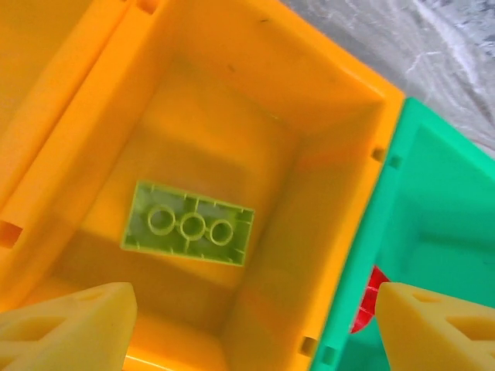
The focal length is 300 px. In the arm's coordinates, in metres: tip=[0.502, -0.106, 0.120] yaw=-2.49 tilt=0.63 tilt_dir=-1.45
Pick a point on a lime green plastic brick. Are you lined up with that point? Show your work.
Lime green plastic brick: pixel (172, 222)
Where the gripper would land if lowered vertically: (209, 265)
Gap right in the picture ≈ -0.019 m
Gap up in the picture ≈ 0.022 m
Picture right, in the arm's axes = (cos(yaw), sin(yaw)) = (cos(-2.49), sin(-2.49)) = (-0.795, -0.606)
Picture up, in the arm's axes = (-sin(yaw), cos(yaw)) = (0.606, -0.795)
Move = gap right × picture right + gap up × picture up = -0.019 × (-0.795, -0.606) + 0.022 × (0.606, -0.795) = (0.028, -0.006) m
New position = tip + move = (0.502, -0.106) + (0.028, -0.006) = (0.530, -0.112) m
Distance to move = √(0.028² + (-0.006)²) = 0.029 m
Lined up (within 0.02 m)? 0.029 ≥ 0.02, so no
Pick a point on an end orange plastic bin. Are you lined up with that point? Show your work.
End orange plastic bin: pixel (220, 100)
Where the gripper would land if lowered vertically: (209, 265)
Gap right in the picture ≈ 0.010 m
Gap up in the picture ≈ 0.098 m
Picture right, in the arm's axes = (cos(yaw), sin(yaw)) = (cos(-2.49), sin(-2.49)) = (-0.795, -0.606)
Picture up, in the arm's axes = (-sin(yaw), cos(yaw)) = (0.606, -0.795)
Move = gap right × picture right + gap up × picture up = 0.010 × (-0.795, -0.606) + 0.098 × (0.606, -0.795) = (0.051, -0.084) m
New position = tip + move = (0.502, -0.106) + (0.051, -0.084) = (0.553, -0.190) m
Distance to move = √(0.051² + (-0.084)²) = 0.098 m
Lined up (within 0.02 m)? 0.098 ≥ 0.02, so no
